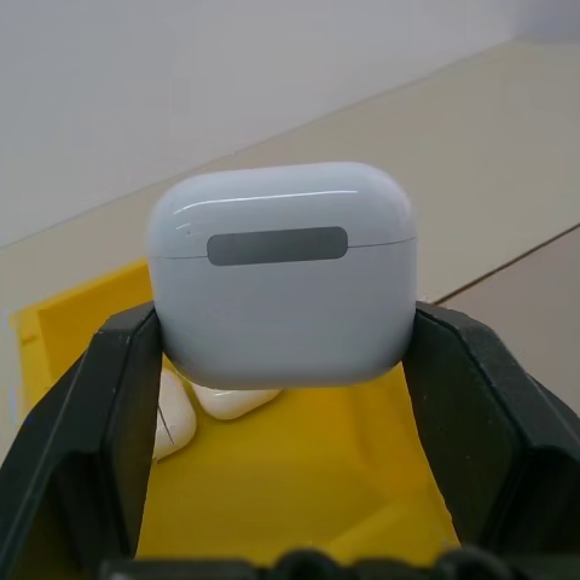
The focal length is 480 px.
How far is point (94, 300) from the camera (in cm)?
22.4
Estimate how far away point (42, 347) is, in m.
0.200
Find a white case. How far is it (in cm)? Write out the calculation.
Pixel: (284, 266)
Endpoints: (152, 284), (414, 269)
Size in pixels = √((414 − 152)² + (284 − 269)²) = 262 px
Actual size ≈ 4.7 cm
Depth = focal length × actual size ÷ size in pixels = 480 × 4.7 ÷ 262 = 8.6 cm
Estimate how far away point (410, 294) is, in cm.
8.6
